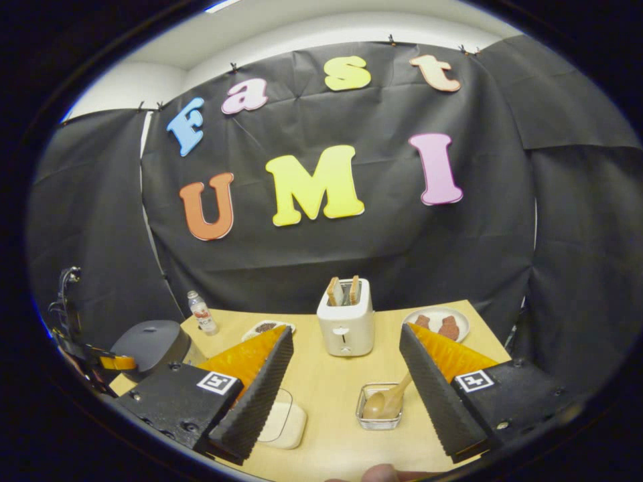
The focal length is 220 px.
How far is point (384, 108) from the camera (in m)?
0.70
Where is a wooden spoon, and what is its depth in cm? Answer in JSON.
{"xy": [384, 404], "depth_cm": 26.8}
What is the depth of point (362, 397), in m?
0.29
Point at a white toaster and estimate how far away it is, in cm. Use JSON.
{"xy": [345, 320], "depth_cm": 47.3}
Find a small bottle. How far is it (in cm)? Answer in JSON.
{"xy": [199, 310], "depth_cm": 59.5}
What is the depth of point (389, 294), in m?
0.84
